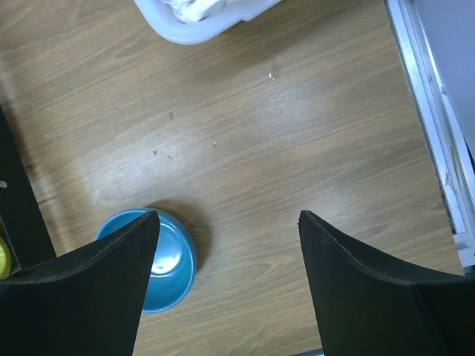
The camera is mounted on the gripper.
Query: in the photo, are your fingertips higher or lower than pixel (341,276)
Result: higher
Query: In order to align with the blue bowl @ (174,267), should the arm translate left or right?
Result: left
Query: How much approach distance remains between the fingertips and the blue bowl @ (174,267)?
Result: about 6.5 centimetres
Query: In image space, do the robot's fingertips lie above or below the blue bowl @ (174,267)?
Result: above
